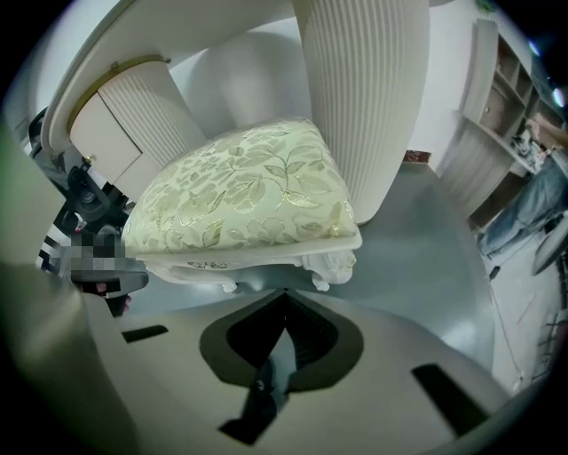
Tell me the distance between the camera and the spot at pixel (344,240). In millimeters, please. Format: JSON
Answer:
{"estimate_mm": 96}
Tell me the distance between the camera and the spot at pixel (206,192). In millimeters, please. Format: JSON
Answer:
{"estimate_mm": 113}
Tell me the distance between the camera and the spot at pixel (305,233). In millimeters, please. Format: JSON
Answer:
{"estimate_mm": 92}
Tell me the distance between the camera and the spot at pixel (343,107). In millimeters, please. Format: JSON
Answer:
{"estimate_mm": 210}
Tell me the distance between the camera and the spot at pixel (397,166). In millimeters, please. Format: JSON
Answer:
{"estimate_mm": 300}
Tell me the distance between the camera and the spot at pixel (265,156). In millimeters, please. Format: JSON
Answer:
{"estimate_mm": 122}
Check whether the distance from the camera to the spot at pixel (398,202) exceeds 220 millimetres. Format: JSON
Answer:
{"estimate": true}
